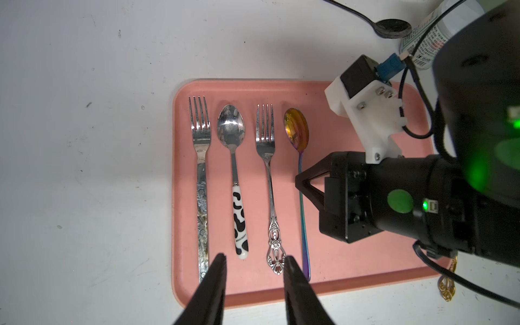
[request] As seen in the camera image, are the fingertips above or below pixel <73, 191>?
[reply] Below.
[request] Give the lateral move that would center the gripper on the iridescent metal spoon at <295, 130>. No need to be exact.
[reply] Right by 2 in.
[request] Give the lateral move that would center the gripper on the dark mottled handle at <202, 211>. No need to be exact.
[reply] Left by 3 in.
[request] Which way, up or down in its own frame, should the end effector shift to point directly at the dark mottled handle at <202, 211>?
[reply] Down.
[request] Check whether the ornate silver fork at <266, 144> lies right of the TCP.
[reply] Yep.
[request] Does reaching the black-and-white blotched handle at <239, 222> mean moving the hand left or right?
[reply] Left.
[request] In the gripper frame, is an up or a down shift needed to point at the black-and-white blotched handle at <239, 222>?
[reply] Down.
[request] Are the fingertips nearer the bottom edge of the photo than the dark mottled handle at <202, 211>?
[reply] Yep.
